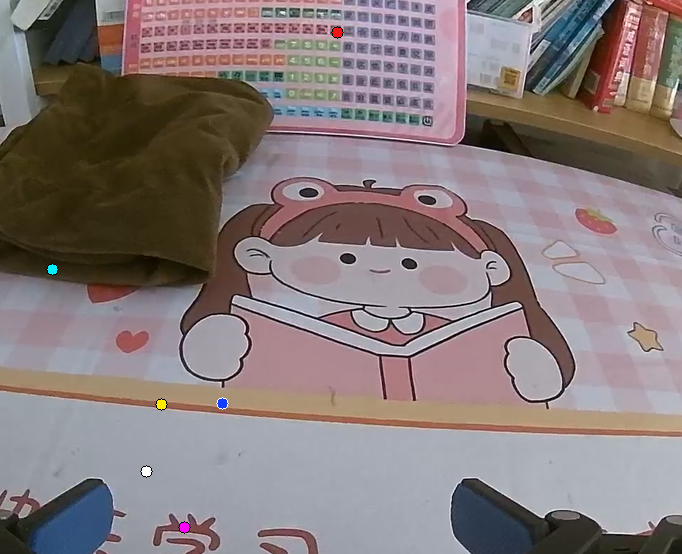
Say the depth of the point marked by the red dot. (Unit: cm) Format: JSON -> {"answer_cm": 44.5}
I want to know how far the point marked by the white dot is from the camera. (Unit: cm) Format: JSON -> {"answer_cm": 19.0}
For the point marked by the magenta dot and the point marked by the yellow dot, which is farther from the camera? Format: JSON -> {"answer": "point marked by the yellow dot"}
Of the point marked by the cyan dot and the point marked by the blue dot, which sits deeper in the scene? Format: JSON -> {"answer": "point marked by the cyan dot"}
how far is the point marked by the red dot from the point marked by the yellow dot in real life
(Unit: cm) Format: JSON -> {"answer_cm": 36.8}
